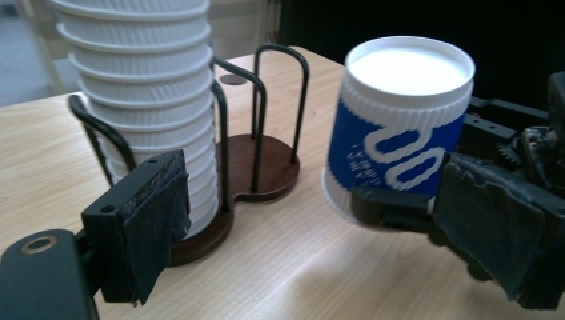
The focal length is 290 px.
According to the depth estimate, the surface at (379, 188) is sixteen centimetres from the camera.
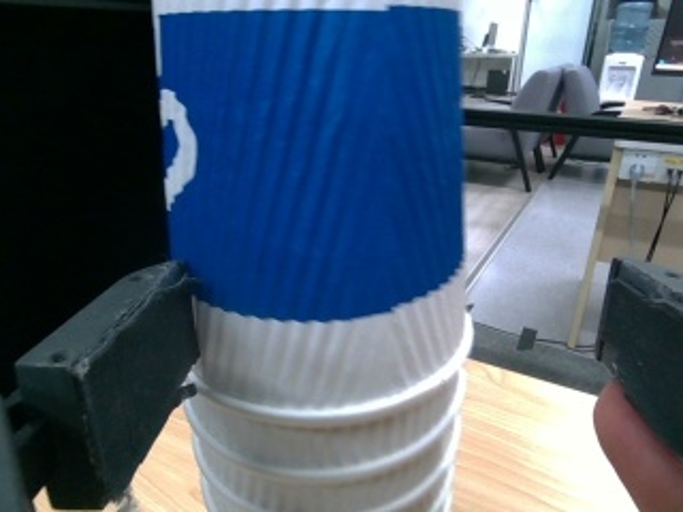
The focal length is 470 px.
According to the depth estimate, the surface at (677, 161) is one hundred eighteen centimetres from the camera.
